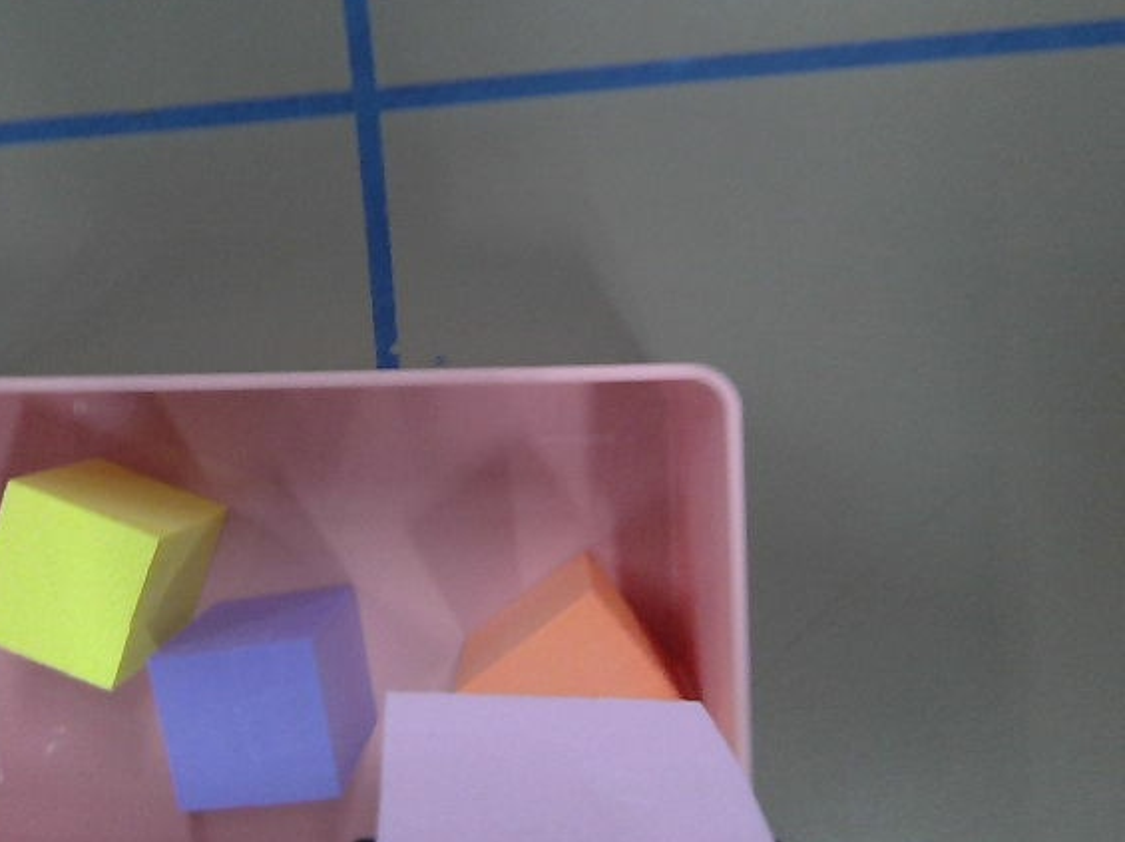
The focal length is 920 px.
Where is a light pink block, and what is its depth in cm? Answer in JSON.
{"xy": [494, 779], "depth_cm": 15.2}
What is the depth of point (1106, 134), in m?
0.348
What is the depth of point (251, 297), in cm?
38.6
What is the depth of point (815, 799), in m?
0.380
